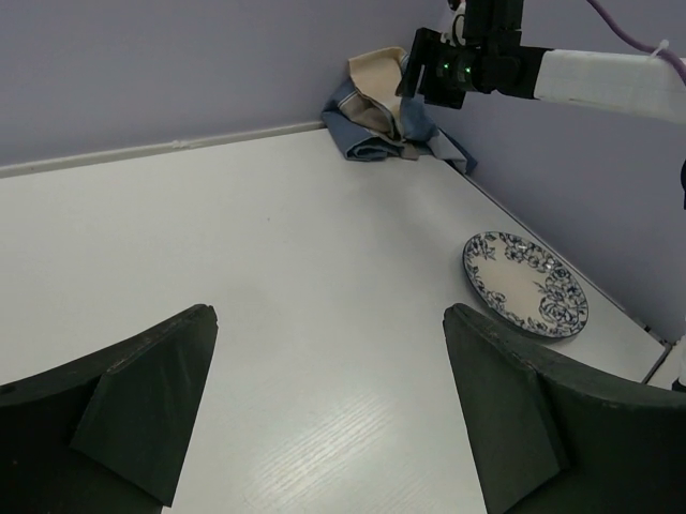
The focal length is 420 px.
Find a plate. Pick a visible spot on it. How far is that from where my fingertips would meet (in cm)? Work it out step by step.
Where the fingertips would meet: pixel (329, 308), depth ≈ 14.9 cm
Plate: pixel (518, 277), depth ≈ 68.7 cm
Forward = object depth − fingertip depth = 68.7 − 14.9 = 53.8 cm
Right of the fingertips ≈ 28.9 cm
Down from the fingertips ≈ 0.8 cm
Total distance = √(forward² + right² + down²) = √(53.8² + 28.9² + 0.8²) = 61.1 cm
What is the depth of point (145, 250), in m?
0.52
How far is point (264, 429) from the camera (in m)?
0.42
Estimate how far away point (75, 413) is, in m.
0.07
